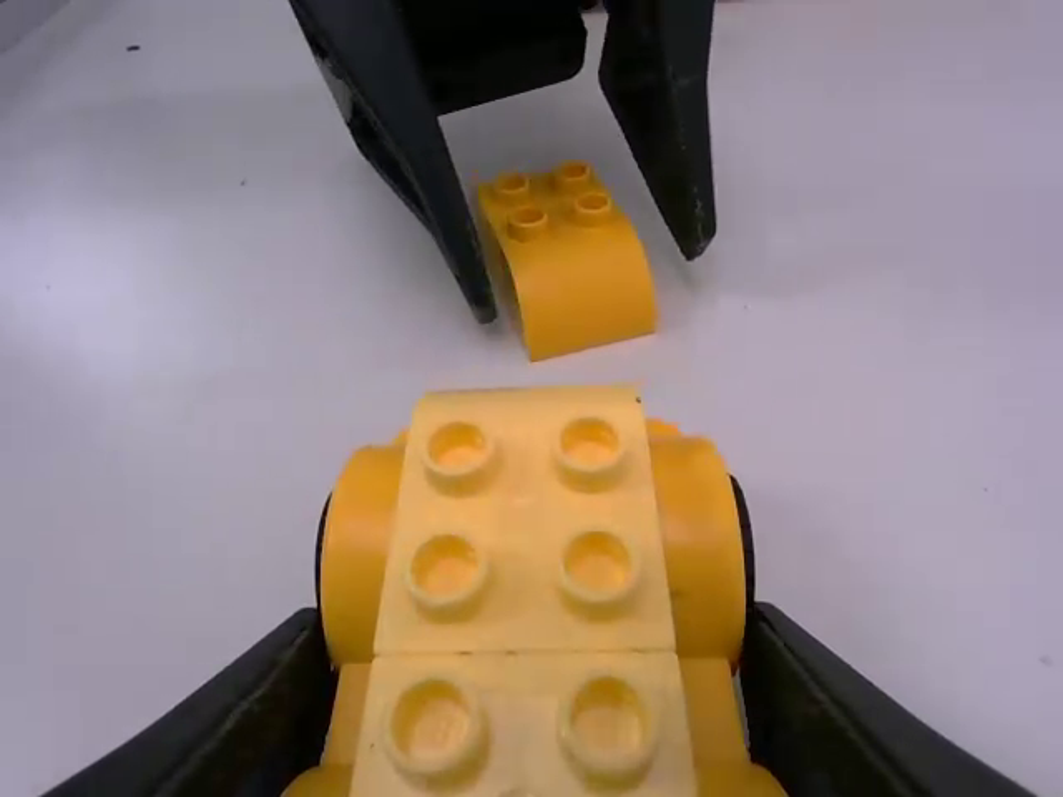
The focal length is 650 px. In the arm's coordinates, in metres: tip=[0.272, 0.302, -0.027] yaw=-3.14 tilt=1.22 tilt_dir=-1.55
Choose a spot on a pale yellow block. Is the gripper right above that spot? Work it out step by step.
Pale yellow block: at (525, 540)
Where the gripper would land: (538, 644)
Offset right in the image ≈ 0.000 m
Offset up in the image ≈ 0.001 m
Image right, in the arm's axes = (cos(yaw), sin(yaw)) = (cos(-3.14), sin(-3.14)) = (-1.000, -0.002)
Image up, in the arm's axes = (-sin(yaw), cos(yaw)) = (0.002, -1.000)
Move = offset right * image right + offset up * image up = 0.000 * (-1.000, -0.002) + 0.001 * (0.002, -1.000) = (0.000, -0.001) m
New position = tip + move = (0.272, 0.302) + (0.000, -0.001) = (0.272, 0.301) m
Length of the move = sqrt(0.000^2 + (-0.001)^2) = 0.001 m
Lined up (within 0.02 m)? 0.001 < 0.02, so yes
